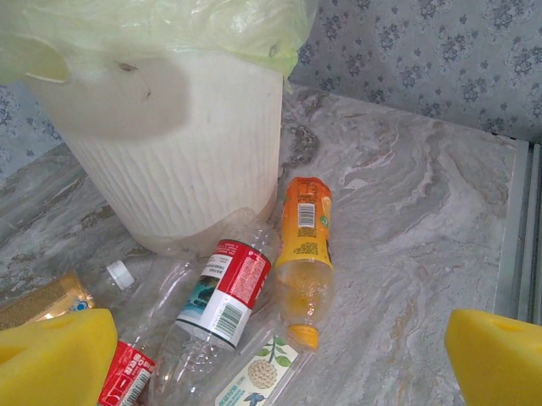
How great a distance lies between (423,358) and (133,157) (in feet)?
1.091

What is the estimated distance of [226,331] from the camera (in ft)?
0.970

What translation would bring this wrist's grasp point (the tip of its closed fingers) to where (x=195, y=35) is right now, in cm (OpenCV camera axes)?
(-5.3, -14.4, 12.2)

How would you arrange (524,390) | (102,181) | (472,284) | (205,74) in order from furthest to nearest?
(472,284) > (102,181) > (205,74) > (524,390)

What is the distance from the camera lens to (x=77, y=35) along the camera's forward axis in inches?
7.76

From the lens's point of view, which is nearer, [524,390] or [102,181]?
[524,390]

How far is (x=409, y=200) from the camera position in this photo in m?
0.469

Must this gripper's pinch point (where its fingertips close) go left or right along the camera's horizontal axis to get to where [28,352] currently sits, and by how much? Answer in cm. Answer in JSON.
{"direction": "left", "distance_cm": 5.1}

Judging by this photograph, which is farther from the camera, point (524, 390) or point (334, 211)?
point (334, 211)

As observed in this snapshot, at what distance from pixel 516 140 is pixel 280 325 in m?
0.535

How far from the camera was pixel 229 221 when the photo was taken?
1.215 ft

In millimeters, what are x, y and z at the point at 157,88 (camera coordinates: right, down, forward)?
(-83, -81, 232)

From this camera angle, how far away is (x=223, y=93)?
26.0 centimetres

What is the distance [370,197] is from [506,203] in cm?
18.9

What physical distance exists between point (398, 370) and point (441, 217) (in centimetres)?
21.8

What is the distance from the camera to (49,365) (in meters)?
0.069

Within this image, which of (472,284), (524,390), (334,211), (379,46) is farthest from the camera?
(379,46)

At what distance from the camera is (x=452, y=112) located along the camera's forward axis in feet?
2.148

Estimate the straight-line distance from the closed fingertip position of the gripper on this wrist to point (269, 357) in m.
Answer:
0.206

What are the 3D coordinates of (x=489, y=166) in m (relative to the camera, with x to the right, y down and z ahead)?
(0.334, -0.058, 0.513)

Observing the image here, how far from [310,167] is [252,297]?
26.3 centimetres

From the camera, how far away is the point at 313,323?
31.4cm

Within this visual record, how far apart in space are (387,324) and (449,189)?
0.239 m

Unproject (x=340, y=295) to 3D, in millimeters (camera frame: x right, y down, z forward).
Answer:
(74, 104, 375)

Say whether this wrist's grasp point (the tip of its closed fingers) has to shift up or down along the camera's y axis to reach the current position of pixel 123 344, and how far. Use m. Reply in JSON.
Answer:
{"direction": "down", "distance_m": 0.087}

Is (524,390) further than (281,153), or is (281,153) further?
(281,153)

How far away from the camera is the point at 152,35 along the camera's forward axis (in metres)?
0.204
